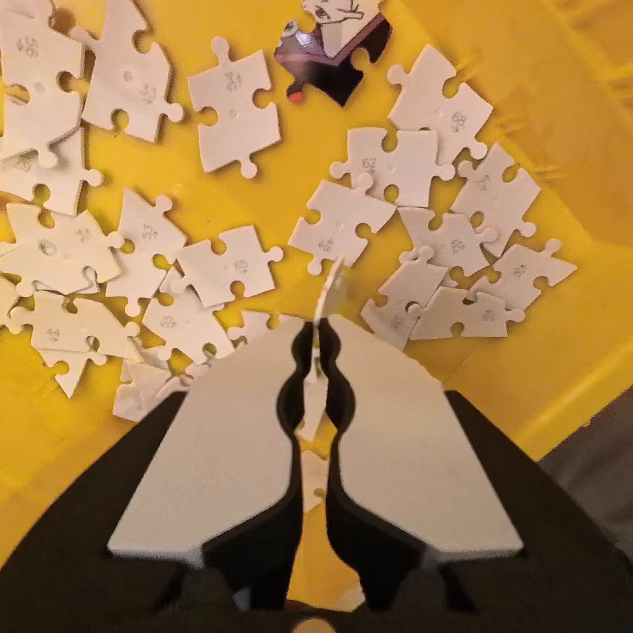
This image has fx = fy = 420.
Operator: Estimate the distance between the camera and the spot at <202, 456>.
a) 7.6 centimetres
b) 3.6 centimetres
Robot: a
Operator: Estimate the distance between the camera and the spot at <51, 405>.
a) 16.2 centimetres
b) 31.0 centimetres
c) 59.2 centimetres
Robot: a
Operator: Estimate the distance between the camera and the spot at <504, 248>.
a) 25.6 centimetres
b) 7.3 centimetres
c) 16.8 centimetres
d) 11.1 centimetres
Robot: c
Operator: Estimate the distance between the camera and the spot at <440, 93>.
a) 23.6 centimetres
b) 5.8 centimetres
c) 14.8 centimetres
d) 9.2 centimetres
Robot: c
